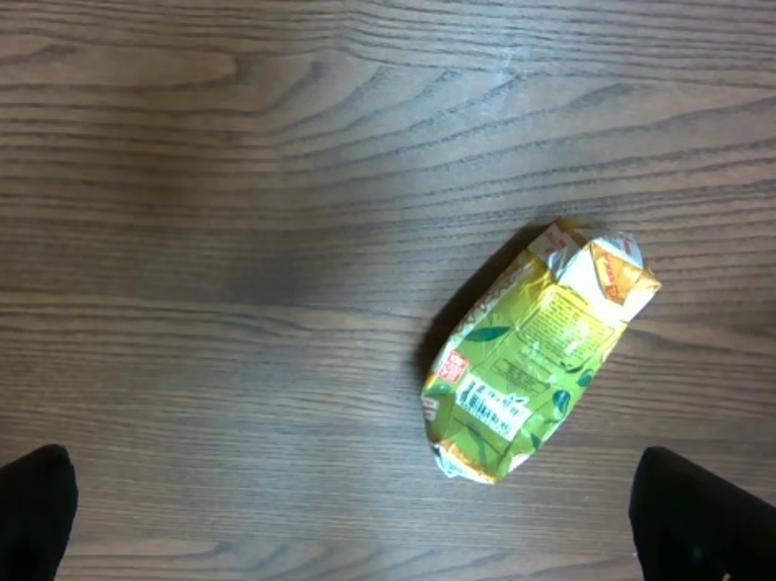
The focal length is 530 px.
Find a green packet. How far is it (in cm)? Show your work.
Pixel: (530, 345)
Endpoints: (442, 469), (611, 232)
Apparent size = √((611 - 442)² + (469 - 232)²) = 291 px
True size ≈ 13.9 cm
Distance from the camera = focal length · true size / apparent size = 530 · 13.9 / 291 = 25.3 cm
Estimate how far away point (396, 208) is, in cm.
26.9
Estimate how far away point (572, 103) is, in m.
0.252
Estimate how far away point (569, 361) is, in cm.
24.2
